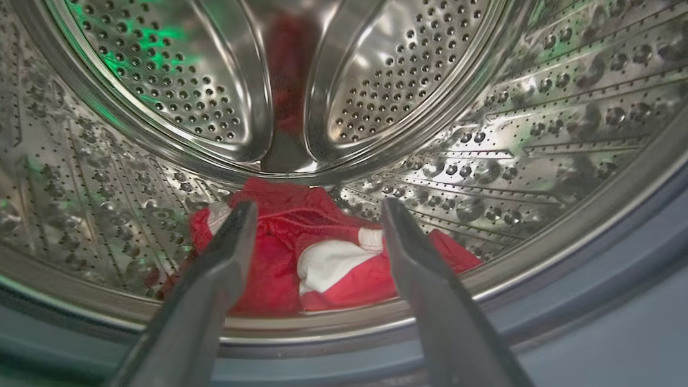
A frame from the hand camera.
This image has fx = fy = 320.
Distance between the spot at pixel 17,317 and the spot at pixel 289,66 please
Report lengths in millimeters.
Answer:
I'd say 344 millimeters.
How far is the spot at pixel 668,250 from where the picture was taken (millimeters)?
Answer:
129 millimeters or so.
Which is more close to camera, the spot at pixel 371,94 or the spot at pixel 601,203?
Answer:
Going with the spot at pixel 601,203.
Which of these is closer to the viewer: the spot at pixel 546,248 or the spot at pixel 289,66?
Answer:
The spot at pixel 546,248, by the look of it.
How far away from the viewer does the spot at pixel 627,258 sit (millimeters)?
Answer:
About 140 millimeters from the camera.
